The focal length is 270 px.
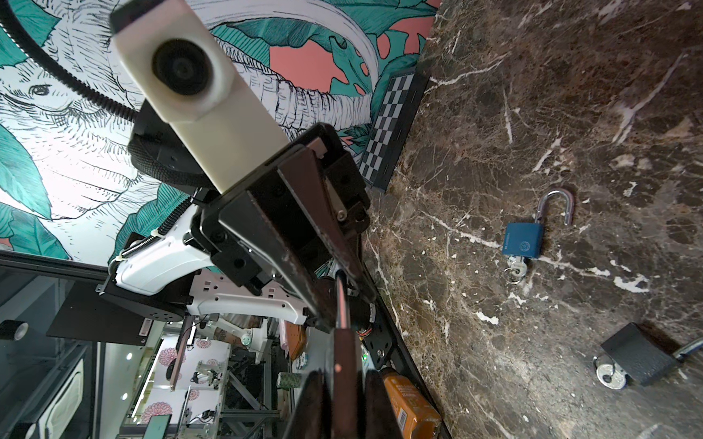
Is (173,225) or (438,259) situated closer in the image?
(173,225)

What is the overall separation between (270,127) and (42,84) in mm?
697

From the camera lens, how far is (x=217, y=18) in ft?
1.823

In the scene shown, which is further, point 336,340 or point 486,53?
point 486,53

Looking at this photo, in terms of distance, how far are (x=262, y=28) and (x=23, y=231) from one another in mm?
706

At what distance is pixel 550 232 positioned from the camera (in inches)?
11.49

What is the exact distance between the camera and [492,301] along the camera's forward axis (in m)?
0.331

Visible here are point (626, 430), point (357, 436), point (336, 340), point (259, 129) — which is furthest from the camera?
point (626, 430)

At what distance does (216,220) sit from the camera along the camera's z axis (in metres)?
0.143

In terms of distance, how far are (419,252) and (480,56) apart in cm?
31.2

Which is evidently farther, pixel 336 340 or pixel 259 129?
pixel 259 129

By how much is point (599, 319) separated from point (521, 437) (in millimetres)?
131

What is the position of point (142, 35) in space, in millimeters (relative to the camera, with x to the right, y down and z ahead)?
(-75, -61, 96)

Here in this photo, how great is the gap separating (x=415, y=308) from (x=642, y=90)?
346 mm

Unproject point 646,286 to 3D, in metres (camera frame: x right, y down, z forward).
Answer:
(0.227, 0.048, 0.219)

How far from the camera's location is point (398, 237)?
1.785 feet

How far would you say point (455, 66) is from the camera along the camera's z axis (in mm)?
513

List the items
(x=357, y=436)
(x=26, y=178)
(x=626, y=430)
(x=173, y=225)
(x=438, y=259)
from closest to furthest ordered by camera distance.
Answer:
(x=357, y=436), (x=626, y=430), (x=173, y=225), (x=438, y=259), (x=26, y=178)

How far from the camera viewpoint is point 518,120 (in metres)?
0.363

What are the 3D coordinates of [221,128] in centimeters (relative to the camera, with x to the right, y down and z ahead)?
(-6.5, -4.2, 13.5)

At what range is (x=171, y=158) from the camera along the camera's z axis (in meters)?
0.192

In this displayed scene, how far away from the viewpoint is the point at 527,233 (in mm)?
300

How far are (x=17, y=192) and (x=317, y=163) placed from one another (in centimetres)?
84.1
